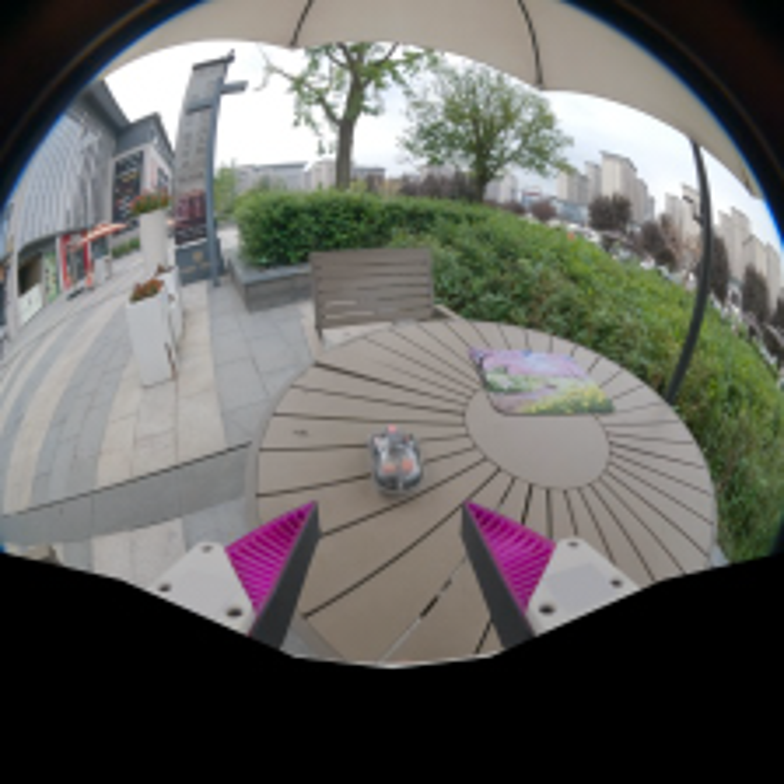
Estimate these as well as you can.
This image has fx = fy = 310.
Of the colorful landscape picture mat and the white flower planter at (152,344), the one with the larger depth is the white flower planter.
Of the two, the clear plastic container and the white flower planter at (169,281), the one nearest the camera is the clear plastic container.
